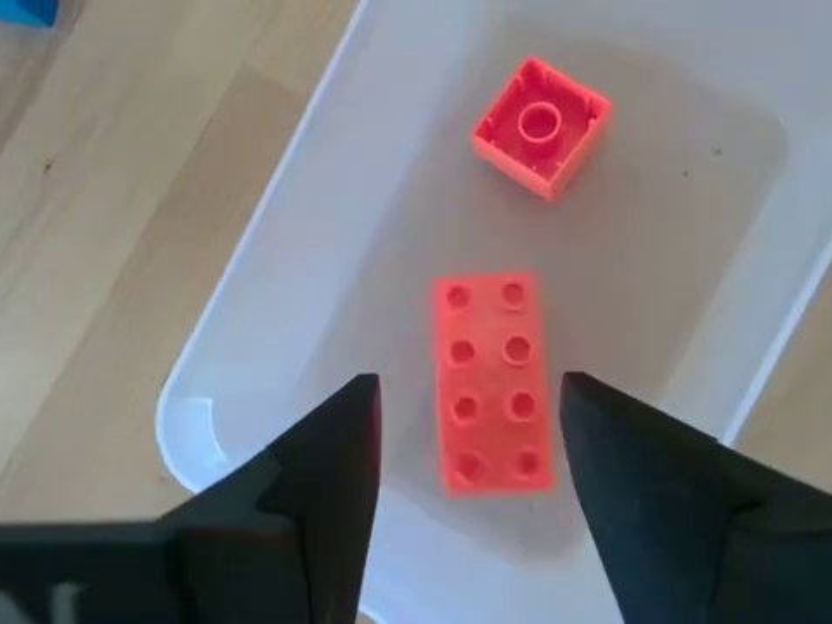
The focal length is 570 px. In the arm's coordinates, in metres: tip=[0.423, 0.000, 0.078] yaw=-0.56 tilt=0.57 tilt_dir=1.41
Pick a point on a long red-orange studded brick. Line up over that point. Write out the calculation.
Long red-orange studded brick: pixel (489, 385)
Where the gripper would land: (504, 406)
Error right in the image ≈ -0.005 m
Error up in the image ≈ 0.006 m
Image right, in the arm's axes = (cos(yaw), sin(yaw)) = (cos(-0.56), sin(-0.56)) = (0.847, -0.531)
Image up, in the arm's axes = (-sin(yaw), cos(yaw)) = (0.531, 0.847)
Move = error right × image right + error up × image up = -0.005 × (0.847, -0.531) + 0.006 × (0.531, 0.847) = (-0.001, 0.008) m
Goal = tip + move = (0.423, 0.000) + (-0.001, 0.008) = (0.422, 0.008) m
Length of the move = √((-0.001)² + 0.008²) = 0.008 m
Lined up to begin with (within 0.02 m)? 0.008 < 0.02, so yes
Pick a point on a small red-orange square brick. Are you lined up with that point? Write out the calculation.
Small red-orange square brick: pixel (541, 127)
Where the gripper would land: (504, 406)
Error right in the image ≈ 0.013 m
Error up in the image ≈ 0.091 m
Image right, in the arm's axes = (cos(yaw), sin(yaw)) = (cos(-0.56), sin(-0.56)) = (0.847, -0.531)
Image up, in the arm's axes = (-sin(yaw), cos(yaw)) = (0.531, 0.847)
Move = error right × image right + error up × image up = 0.013 × (0.847, -0.531) + 0.091 × (0.531, 0.847) = (0.059, 0.070) m
Goal = tip + move = (0.423, 0.000) + (0.059, 0.070) = (0.482, 0.070) m
Length of the move = √(0.059² + 0.070²) = 0.092 m
Lined up (within 0.02 m)? 0.092 ≥ 0.02, so no
